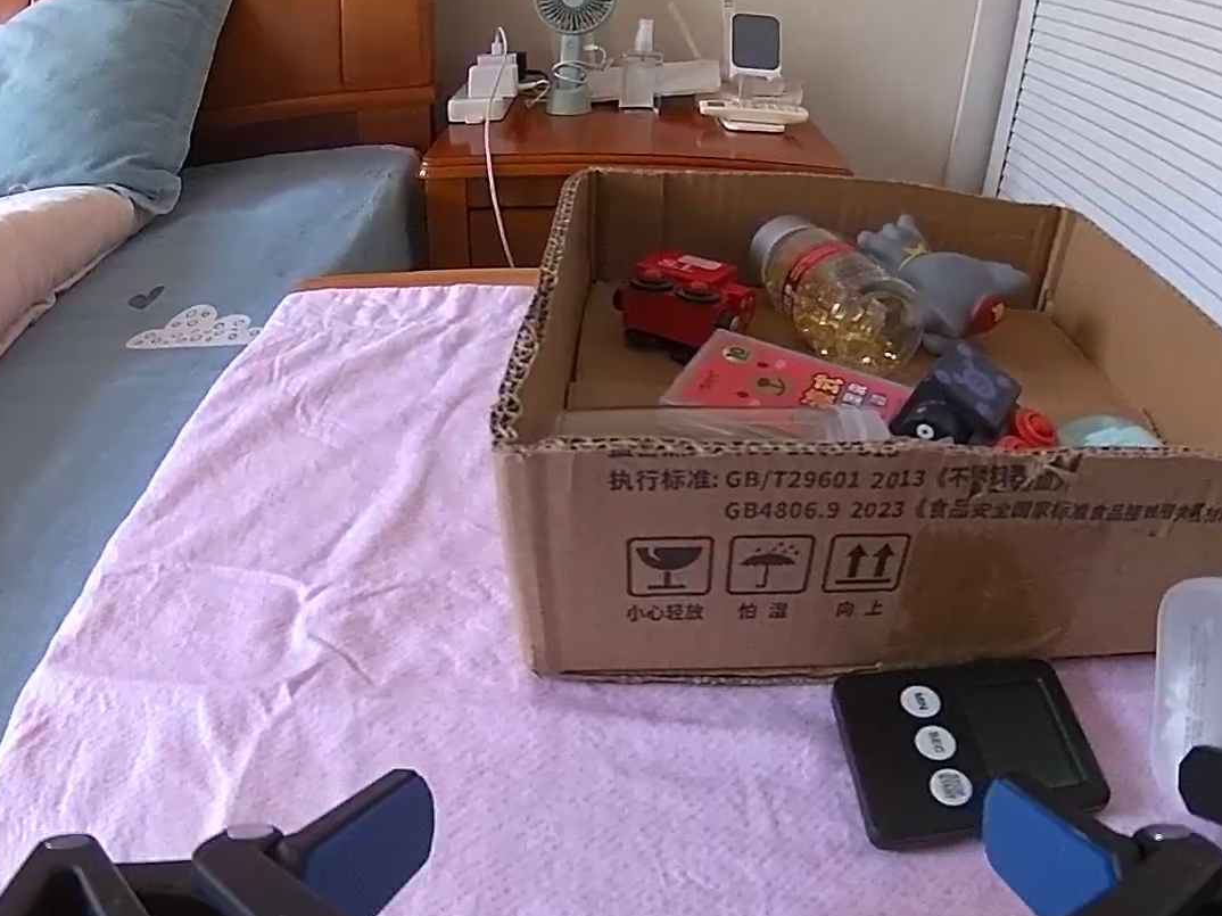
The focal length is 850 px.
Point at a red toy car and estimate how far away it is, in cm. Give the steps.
Position in the image: (686, 293)
Edges: (618, 289), (748, 321)
Size in the image = √((748 - 618)² + (321 - 289)²) = 134 px
Physical size ≈ 5.5 cm
Distance = focal length × physical size / size in the image = 850 × 5.5 / 134 = 34.9 cm
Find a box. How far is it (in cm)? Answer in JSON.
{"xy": [834, 554], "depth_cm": 20.5}
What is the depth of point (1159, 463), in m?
0.193
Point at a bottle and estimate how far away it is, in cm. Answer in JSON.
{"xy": [840, 293], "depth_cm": 31.5}
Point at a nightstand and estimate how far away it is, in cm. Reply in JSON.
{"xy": [629, 145], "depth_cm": 85.4}
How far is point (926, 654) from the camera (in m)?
0.234
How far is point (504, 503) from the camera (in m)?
0.188
